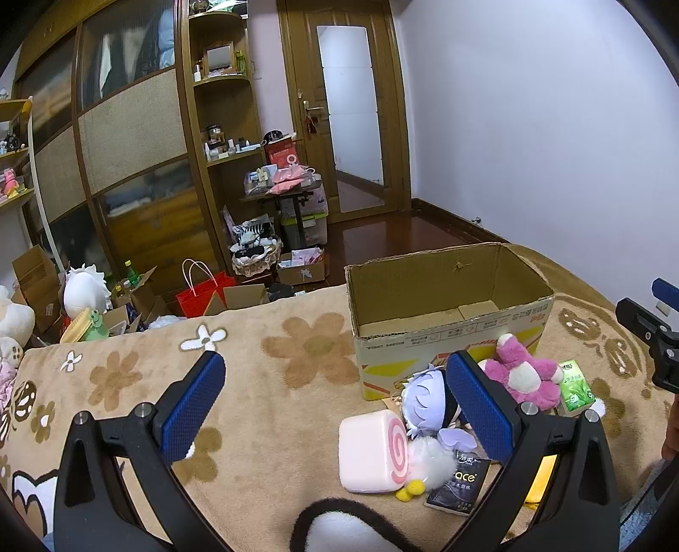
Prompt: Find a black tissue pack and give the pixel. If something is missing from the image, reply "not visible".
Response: column 461, row 484

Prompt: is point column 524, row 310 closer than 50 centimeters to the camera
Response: yes

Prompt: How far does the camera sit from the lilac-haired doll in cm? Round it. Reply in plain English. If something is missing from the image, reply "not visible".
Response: The camera is 22 centimeters from the lilac-haired doll.

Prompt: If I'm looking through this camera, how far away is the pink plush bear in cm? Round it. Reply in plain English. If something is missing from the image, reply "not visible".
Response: It's about 21 centimeters away.

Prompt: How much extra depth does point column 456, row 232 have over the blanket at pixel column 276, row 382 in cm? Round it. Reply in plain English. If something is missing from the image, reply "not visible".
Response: About 138 centimeters further away.

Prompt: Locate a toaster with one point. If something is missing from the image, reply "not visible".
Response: not visible

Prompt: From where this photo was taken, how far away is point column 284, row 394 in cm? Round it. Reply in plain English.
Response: 31 centimeters or so.

